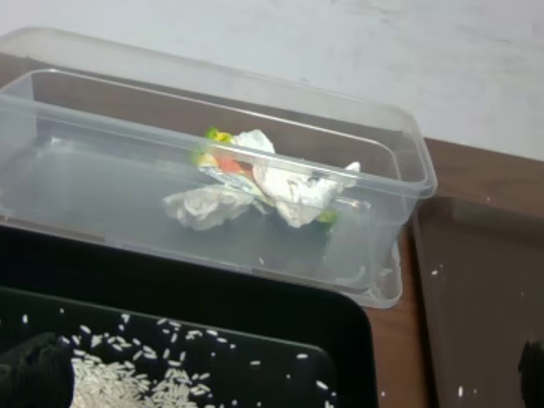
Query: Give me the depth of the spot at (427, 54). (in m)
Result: Close to 0.569 meters.
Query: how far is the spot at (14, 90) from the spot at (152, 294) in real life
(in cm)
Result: Best guess: 21.2 centimeters.
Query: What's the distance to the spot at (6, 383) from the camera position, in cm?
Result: Estimated at 8.2 centimeters.
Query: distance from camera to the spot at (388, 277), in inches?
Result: The camera is 14.5 inches from the spot at (388, 277).
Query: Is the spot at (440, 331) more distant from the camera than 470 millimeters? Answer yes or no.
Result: no
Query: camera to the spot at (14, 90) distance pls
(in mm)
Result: I'd estimate 384 millimeters.
